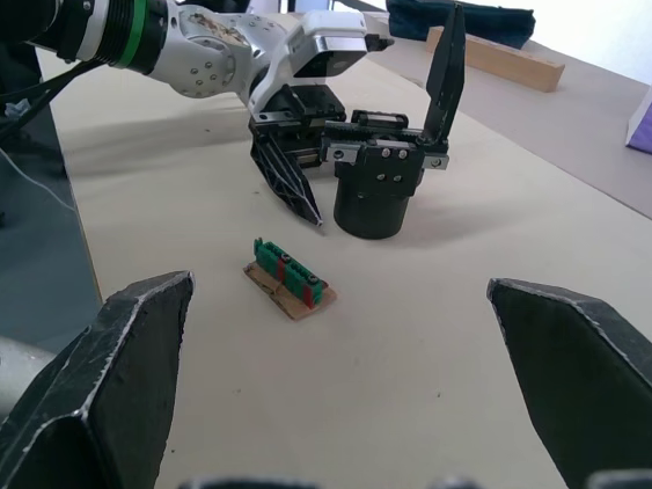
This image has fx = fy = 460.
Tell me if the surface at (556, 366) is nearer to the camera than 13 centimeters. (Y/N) Y.
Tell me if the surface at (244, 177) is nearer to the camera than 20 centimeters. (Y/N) N.
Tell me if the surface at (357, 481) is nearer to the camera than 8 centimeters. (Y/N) N.
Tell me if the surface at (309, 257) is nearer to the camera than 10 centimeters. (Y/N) N.
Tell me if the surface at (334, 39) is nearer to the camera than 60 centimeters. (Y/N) Y.
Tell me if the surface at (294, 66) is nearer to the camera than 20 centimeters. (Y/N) N.
